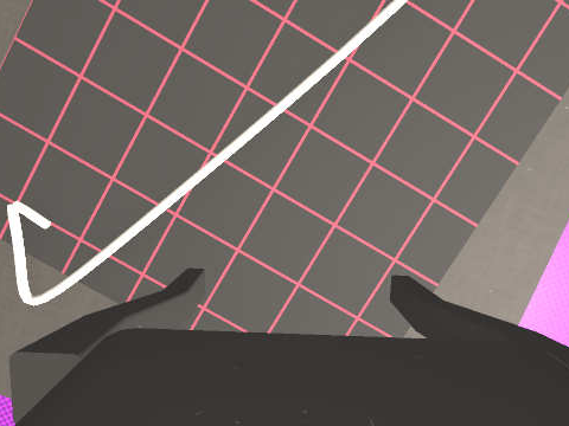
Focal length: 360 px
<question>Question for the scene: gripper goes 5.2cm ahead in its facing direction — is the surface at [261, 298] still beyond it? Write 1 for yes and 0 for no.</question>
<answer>1</answer>
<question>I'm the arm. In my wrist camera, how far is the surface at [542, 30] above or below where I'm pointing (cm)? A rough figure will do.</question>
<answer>13cm up</answer>
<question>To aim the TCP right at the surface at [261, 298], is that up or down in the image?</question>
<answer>Down</answer>
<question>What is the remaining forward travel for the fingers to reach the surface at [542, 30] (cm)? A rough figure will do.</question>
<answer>7cm</answer>
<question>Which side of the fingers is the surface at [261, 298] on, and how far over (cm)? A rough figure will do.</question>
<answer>2cm to the left</answer>
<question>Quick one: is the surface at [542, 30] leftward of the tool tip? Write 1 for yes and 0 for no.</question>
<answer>0</answer>
